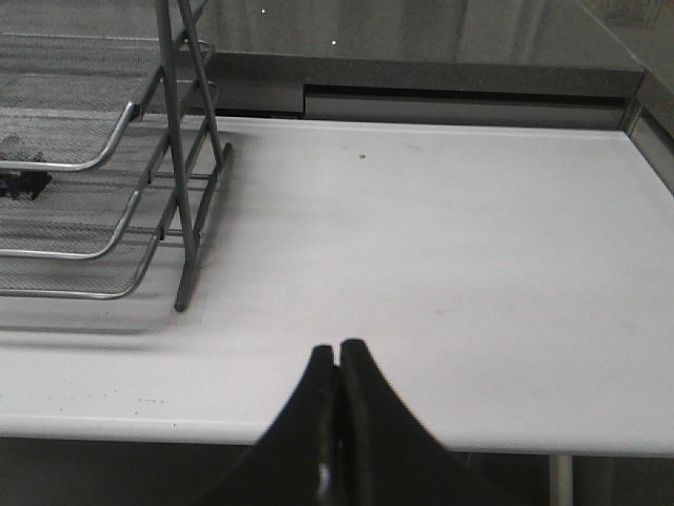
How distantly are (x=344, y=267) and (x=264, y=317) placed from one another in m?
0.102

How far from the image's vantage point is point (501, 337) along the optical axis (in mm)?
469

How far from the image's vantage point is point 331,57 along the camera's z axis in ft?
2.250

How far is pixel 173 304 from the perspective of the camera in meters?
0.485

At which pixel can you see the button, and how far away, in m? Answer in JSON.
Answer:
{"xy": [23, 182], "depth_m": 0.434}

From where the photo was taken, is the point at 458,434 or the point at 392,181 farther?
the point at 392,181

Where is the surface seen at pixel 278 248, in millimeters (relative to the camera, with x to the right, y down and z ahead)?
(-58, 8, 548)

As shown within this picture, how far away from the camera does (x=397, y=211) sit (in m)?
0.602

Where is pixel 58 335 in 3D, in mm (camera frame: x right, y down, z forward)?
(-239, 82, 454)

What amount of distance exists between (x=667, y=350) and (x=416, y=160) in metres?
0.350

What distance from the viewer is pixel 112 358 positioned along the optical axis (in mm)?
438

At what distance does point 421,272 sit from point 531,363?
134 mm

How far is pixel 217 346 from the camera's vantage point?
1.482 ft

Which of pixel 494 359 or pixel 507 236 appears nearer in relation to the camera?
pixel 494 359

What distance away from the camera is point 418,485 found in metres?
0.062

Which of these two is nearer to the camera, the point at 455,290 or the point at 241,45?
the point at 455,290

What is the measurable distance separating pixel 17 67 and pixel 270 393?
0.399 metres

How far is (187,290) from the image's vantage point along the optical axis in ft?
1.621
